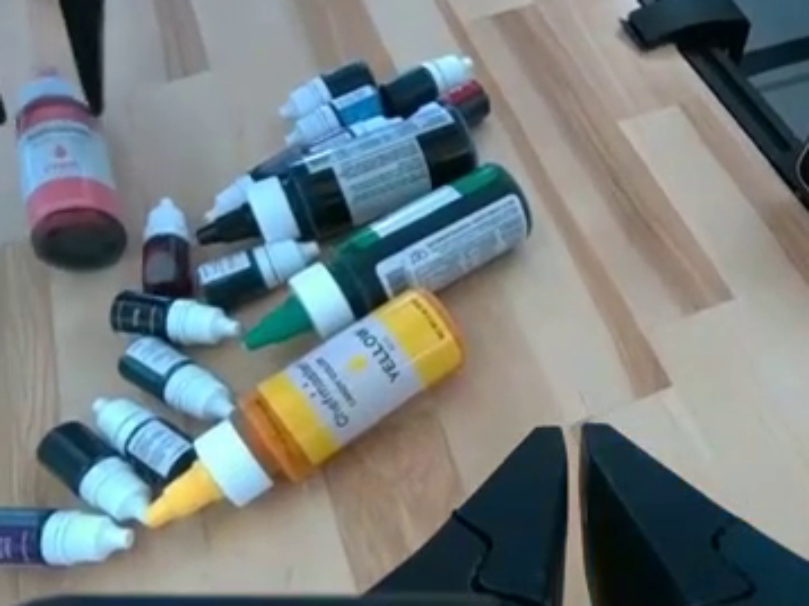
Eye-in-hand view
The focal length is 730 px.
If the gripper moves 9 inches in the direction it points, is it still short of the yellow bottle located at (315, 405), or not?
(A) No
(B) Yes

A

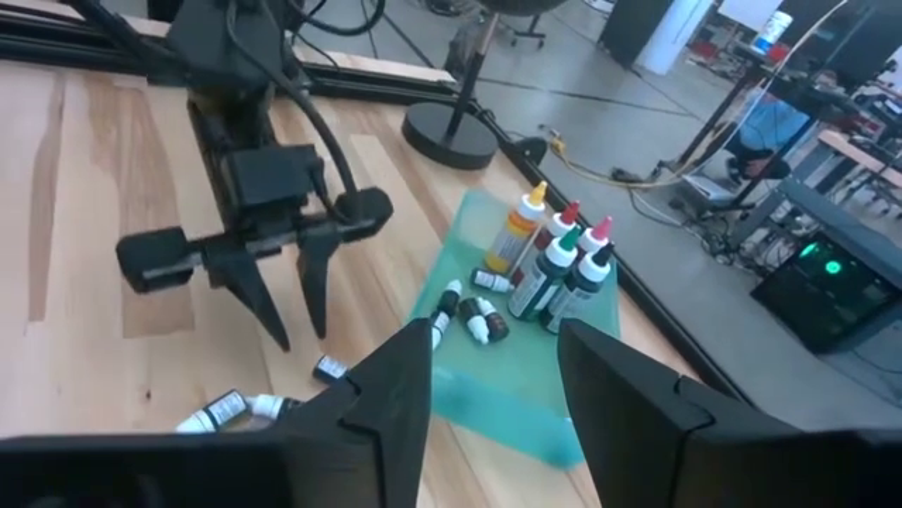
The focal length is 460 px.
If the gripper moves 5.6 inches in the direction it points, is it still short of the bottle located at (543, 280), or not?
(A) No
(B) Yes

B

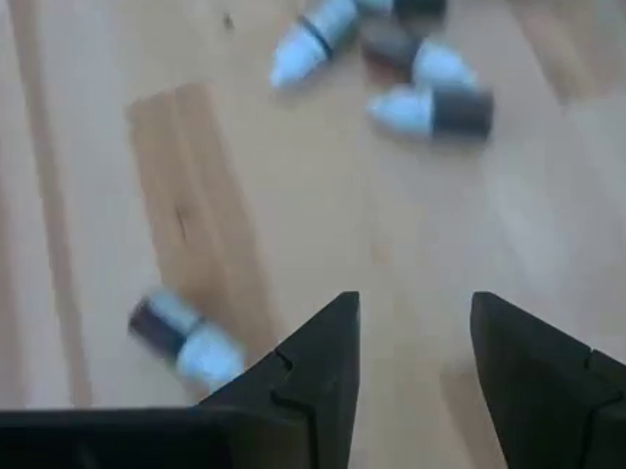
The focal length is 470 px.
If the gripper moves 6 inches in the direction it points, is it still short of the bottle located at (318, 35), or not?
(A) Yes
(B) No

B

